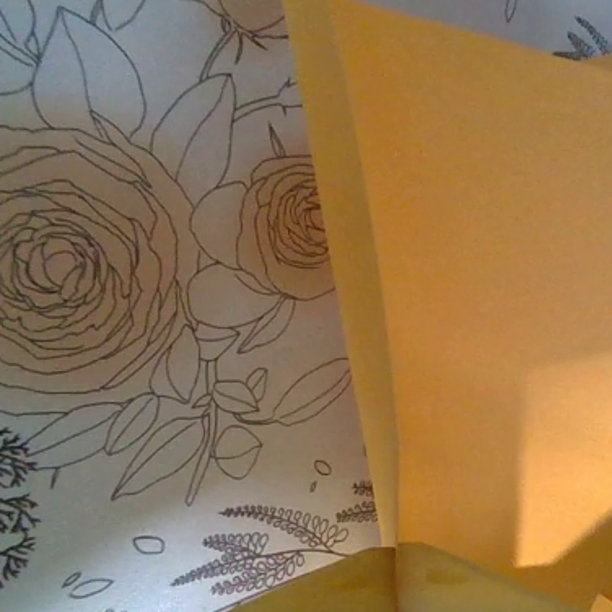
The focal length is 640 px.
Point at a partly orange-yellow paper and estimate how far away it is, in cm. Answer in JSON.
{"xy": [552, 227], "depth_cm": 11.9}
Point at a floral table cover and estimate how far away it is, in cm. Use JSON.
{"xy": [111, 446], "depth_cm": 9.8}
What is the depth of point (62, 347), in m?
0.09
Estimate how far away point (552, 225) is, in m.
0.12
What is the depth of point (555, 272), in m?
0.12
